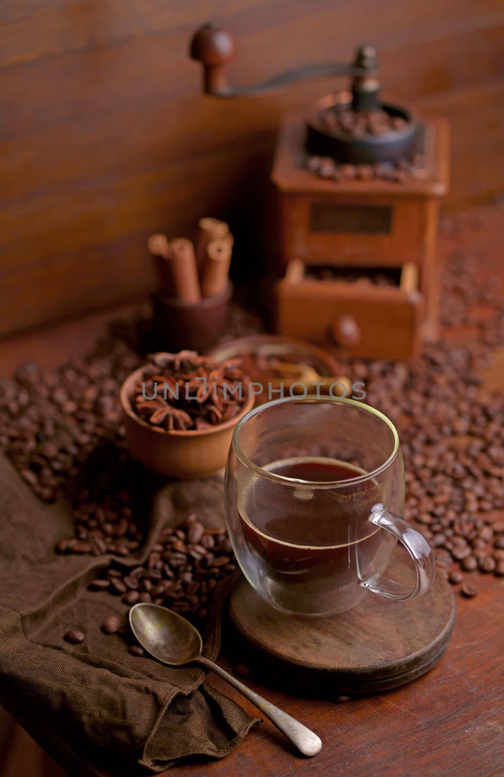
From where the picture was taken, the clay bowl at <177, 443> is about 68 cm away.
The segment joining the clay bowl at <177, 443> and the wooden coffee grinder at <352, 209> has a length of 25 cm.
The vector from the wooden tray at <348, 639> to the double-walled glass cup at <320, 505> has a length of 7 cm.
